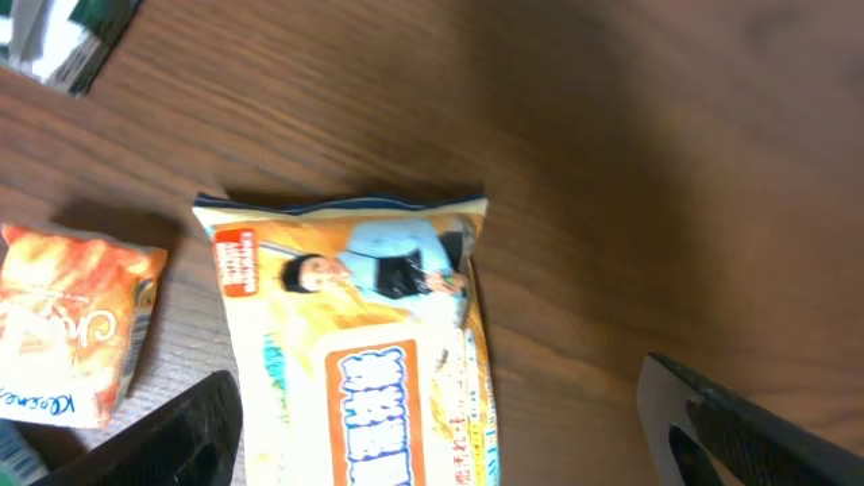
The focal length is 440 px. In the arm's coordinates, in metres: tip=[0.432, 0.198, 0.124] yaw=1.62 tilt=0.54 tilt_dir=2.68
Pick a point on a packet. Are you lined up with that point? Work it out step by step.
Packet: pixel (346, 272)
Where the gripper would land: (365, 331)
Error right in the image ≈ -0.008 m
Error up in the image ≈ 0.024 m
Image right, in the arm's axes = (cos(yaw), sin(yaw)) = (cos(1.62), sin(1.62)) = (-0.049, 0.999)
Image up, in the arm's axes = (-sin(yaw), cos(yaw)) = (-0.999, -0.049)
Move = error right * image right + error up * image up = -0.008 * (-0.049, 0.999) + 0.024 * (-0.999, -0.049) = (-0.024, -0.009) m
New position = tip + move = (0.432, 0.198) + (-0.024, -0.009) = (0.408, 0.189) m
Distance to move = sqrt((-0.024)^2 + (-0.009)^2) = 0.026 m
Lined up (within 0.02 m)? 0.026 >= 0.02, so no
